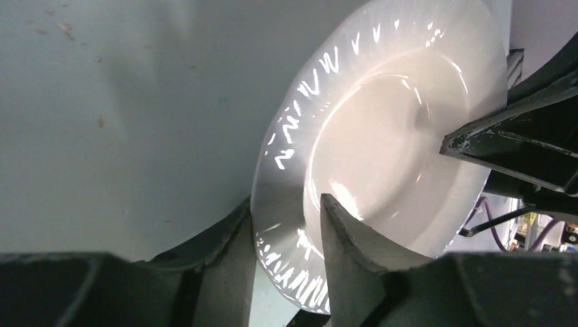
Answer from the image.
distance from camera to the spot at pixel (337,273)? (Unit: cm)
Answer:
8.9 cm
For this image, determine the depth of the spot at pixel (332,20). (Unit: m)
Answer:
0.173 m
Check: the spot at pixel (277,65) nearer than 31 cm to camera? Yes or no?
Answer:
Yes
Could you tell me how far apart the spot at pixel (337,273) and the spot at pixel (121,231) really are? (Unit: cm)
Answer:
8.2 cm
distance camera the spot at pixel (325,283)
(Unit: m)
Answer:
0.158 m
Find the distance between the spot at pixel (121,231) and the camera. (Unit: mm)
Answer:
110 mm
